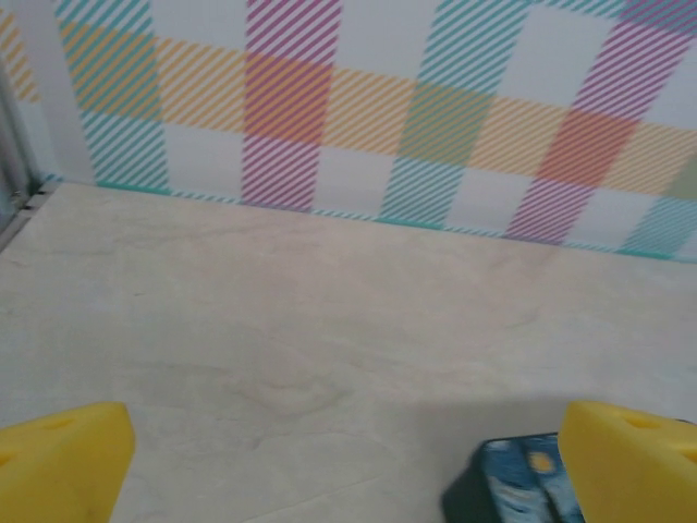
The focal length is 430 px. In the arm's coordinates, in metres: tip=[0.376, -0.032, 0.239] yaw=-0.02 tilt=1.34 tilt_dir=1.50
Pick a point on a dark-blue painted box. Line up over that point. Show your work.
Dark-blue painted box: at (509, 486)
Spot straight below the gripper: below the picture
Error right in the picture ≈ 0.121 m
Error up in the picture ≈ 0.053 m
Picture right, in the arm's axes = (cos(yaw), sin(yaw)) = (cos(-0.02), sin(-0.02)) = (1.000, -0.020)
Picture up, in the arm's axes = (-sin(yaw), cos(yaw)) = (0.020, 1.000)
Move = error right × picture right + error up × picture up = 0.121 × (1.000, -0.020) + 0.053 × (0.020, 1.000) = (0.122, 0.051) m
Target = tip + move = (0.376, -0.032) + (0.122, 0.051) = (0.498, 0.019) m
Length of the move = √(0.122² + 0.051²) = 0.132 m
Lined up before the move (within 0.02 m)? 0.132 ≥ 0.02, so no
